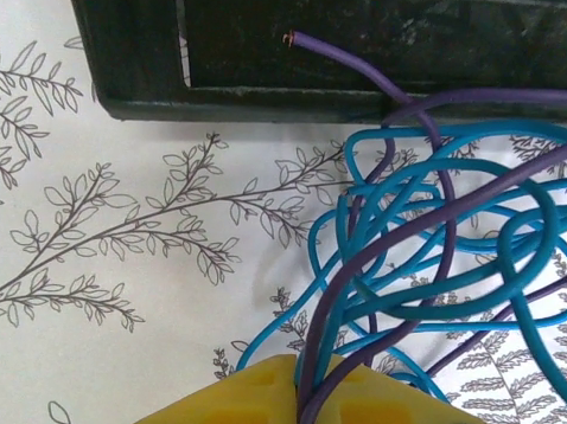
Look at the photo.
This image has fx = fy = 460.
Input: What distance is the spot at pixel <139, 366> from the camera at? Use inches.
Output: About 4.2 in.
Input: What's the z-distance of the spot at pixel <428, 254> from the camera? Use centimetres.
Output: About 11.3 cm.
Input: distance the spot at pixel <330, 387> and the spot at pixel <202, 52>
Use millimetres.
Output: About 56 mm.
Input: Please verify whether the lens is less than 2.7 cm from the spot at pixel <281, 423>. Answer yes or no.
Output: No.
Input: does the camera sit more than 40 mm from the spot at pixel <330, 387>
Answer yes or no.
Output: Yes.
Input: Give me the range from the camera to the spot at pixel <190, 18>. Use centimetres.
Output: About 7.1 cm.
